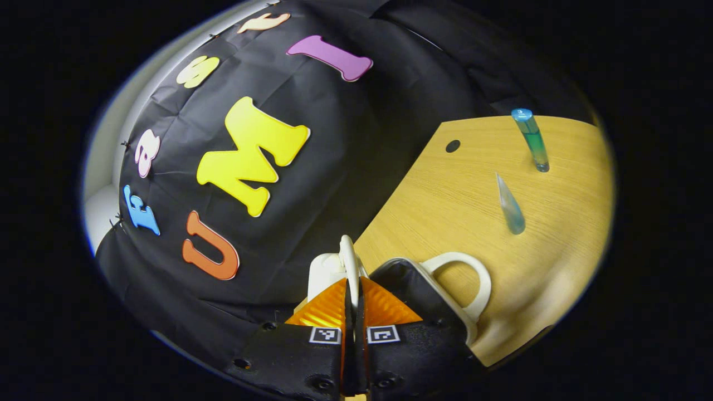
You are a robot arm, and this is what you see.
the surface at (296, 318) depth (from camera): 7.4 cm
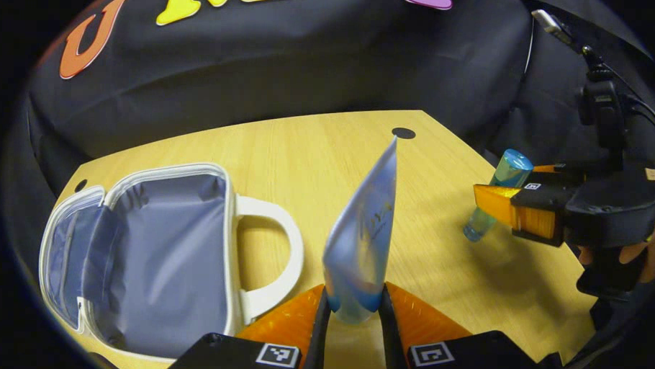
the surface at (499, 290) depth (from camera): 19.0 cm
